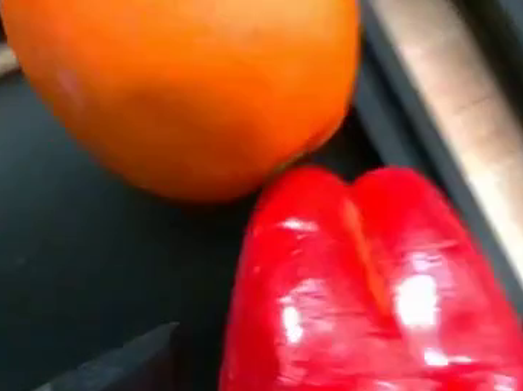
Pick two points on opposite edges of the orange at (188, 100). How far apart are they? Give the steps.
Physical span ≈ 6.5 cm
Edges: (44, 100), (348, 100)
Span in pixels = 348 - 44 = 304 px
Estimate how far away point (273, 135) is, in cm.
9.8
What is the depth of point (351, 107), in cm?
13.4
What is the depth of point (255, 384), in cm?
8.1
